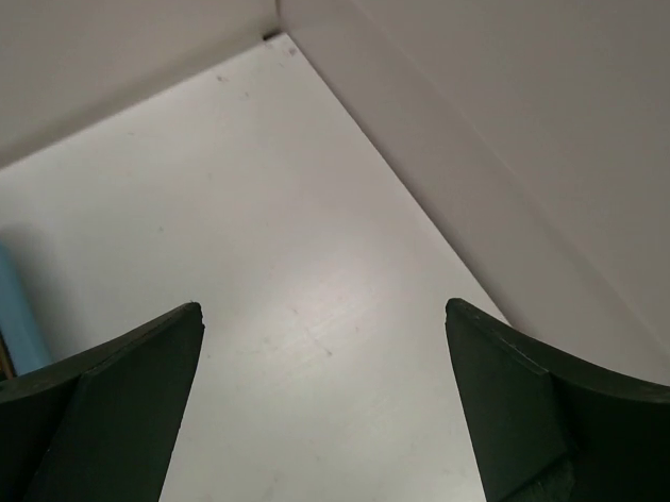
How far off is the surface at (346, 154) from whoever took this picture? A rough figure will do. Answer in a sentence.
I'd estimate 51 cm.

Is the surface at (458, 387) farther from the camera than the surface at (503, 375), or is it the other way around? Answer in a sentence.
The surface at (458, 387) sits farther back.

The surface at (345, 239) — depth? A rough figure will do. Answer in a sentence.
The depth is 47 cm.

How far away from the viewer does the surface at (354, 218) sit? A rough figure will do. Answer in a sentence.
The camera is 48 cm from the surface at (354, 218).

i need the depth for the surface at (169, 169)
A rough figure will do. Answer in a sentence.
I'd estimate 50 cm.

How far away from the viewer does the surface at (105, 62) sit? A rough figure will do. Tell me briefly.
Around 47 cm.

